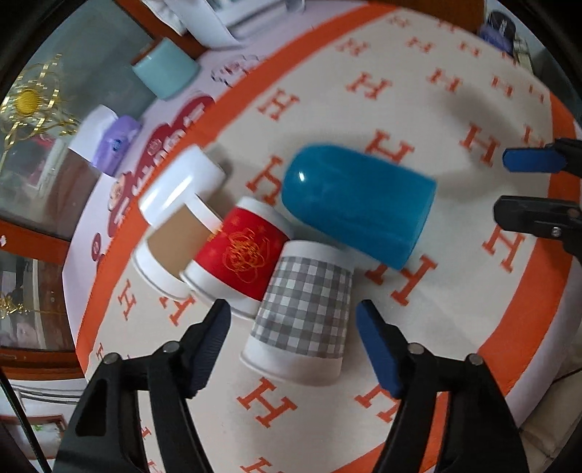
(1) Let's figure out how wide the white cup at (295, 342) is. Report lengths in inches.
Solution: 2 inches
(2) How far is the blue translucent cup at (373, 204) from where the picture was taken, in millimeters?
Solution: 127 millimeters
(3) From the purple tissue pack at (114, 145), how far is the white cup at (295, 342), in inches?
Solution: 20 inches
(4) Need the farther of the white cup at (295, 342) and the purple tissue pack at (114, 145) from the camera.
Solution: the purple tissue pack
